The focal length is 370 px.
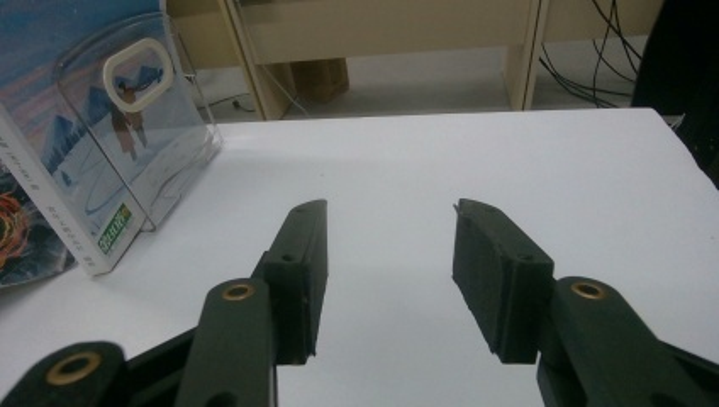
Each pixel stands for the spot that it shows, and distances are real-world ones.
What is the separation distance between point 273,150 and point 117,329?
222 millimetres

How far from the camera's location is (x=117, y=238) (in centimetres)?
29.9

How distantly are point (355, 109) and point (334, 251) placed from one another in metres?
1.71

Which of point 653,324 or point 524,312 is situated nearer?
point 524,312

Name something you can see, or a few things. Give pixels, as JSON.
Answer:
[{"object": "clear stand", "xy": [144, 128]}]

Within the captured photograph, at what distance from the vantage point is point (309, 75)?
6.352 feet

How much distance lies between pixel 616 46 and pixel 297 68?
1609 millimetres

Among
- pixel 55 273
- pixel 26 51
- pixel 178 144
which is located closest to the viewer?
pixel 26 51

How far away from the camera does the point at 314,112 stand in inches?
76.16

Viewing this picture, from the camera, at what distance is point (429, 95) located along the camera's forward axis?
1.91m

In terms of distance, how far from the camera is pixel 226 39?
5.170ft

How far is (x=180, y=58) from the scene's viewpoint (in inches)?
13.81

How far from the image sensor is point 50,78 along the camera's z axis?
232mm

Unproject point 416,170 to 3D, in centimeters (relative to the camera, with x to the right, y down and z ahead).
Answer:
(5.2, -3.1, 33.9)

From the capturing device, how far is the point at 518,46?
1539 mm

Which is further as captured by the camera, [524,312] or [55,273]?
[55,273]

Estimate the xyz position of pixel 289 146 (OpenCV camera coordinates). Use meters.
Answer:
(-0.076, -0.063, 0.402)

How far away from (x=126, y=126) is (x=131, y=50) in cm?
6.0
